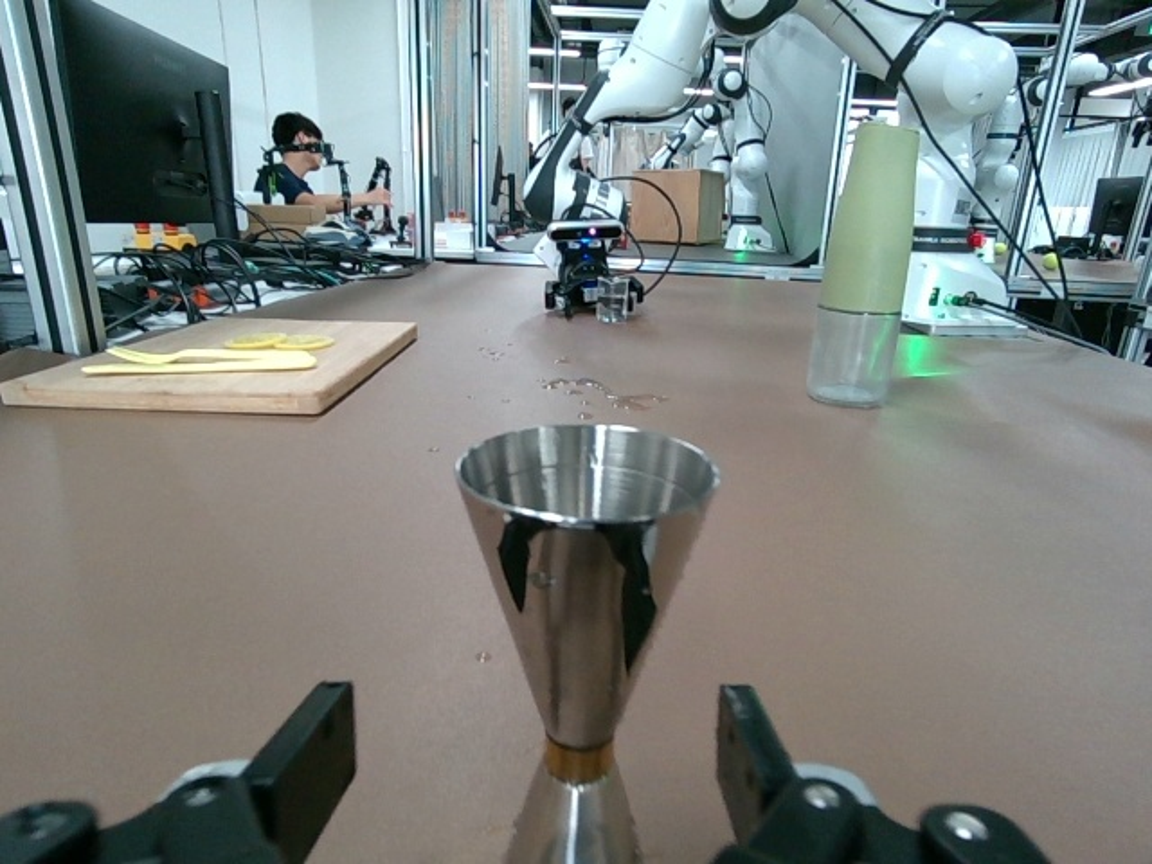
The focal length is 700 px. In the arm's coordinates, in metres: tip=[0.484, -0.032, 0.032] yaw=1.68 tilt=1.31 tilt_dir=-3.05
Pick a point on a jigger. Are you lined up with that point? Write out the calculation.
Jigger: pixel (587, 596)
Going straight down, the gripper lands at: (539, 845)
Gap right in the image: about 0.010 m
Gap up in the image: about -0.039 m (measured in the arm's xy plane; from this camera angle, the point appears above the landing spot)
Image right, in the arm's axes = (cos(yaw), sin(yaw)) = (cos(1.68), sin(1.68)) = (-0.109, 0.994)
Image up, in the arm's axes = (-sin(yaw), cos(yaw)) = (-0.994, -0.109)
Move = gap right * image right + gap up * image up = 0.010 * (-0.109, 0.994) + (-0.039) * (-0.994, -0.109) = (0.038, 0.014) m
Target = tip + move = (0.484, -0.032) + (0.038, 0.014) = (0.522, -0.018) m
Distance to move = sqrt(0.038^2 + 0.014^2) = 0.040 m
Lined up (within 0.02 m)? 0.040 >= 0.02, so no
